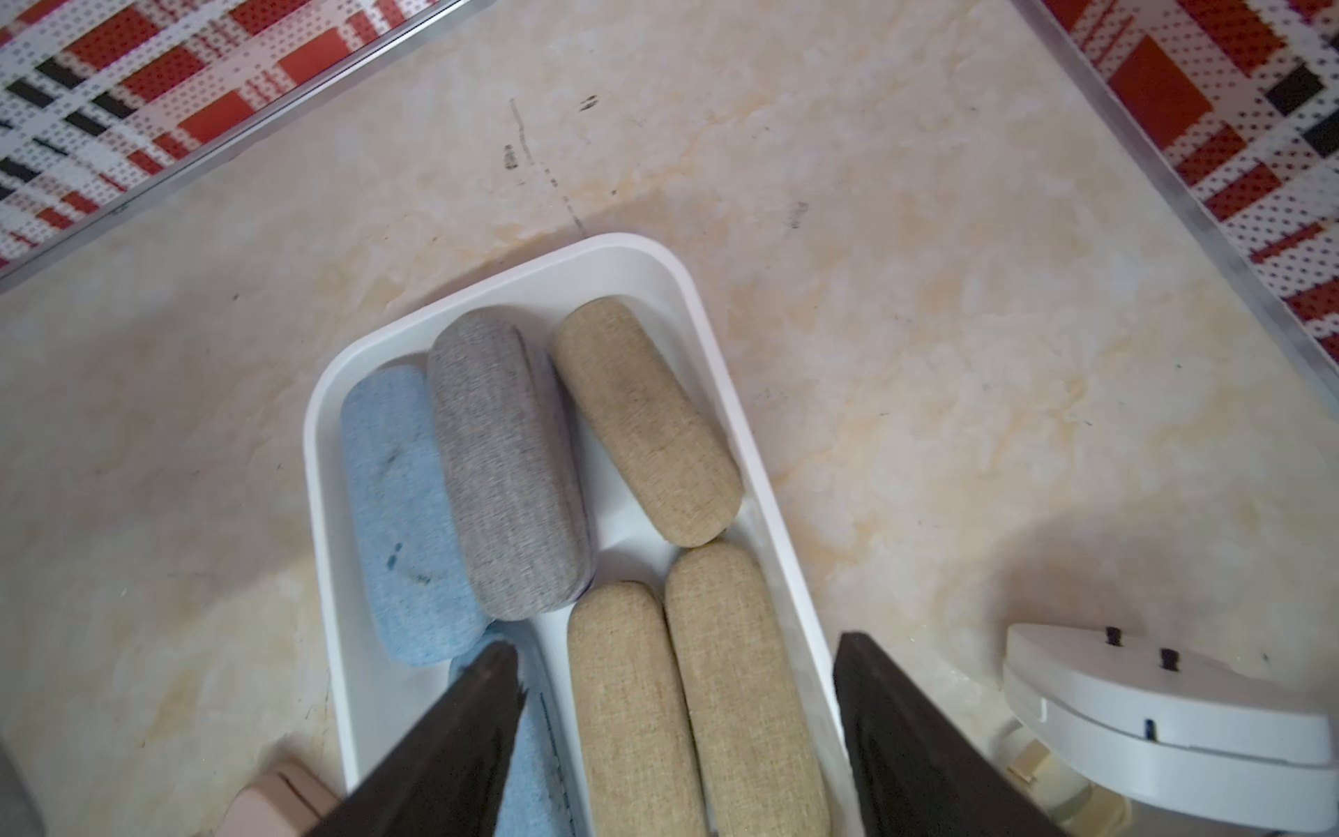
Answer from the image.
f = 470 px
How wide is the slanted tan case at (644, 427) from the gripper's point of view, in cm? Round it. around 6 cm
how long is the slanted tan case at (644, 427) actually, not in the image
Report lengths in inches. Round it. around 6 in
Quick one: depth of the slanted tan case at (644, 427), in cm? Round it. around 29 cm
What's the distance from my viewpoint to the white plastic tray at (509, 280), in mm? around 281 mm
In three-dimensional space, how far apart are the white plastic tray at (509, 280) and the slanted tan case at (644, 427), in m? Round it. around 0.12 m
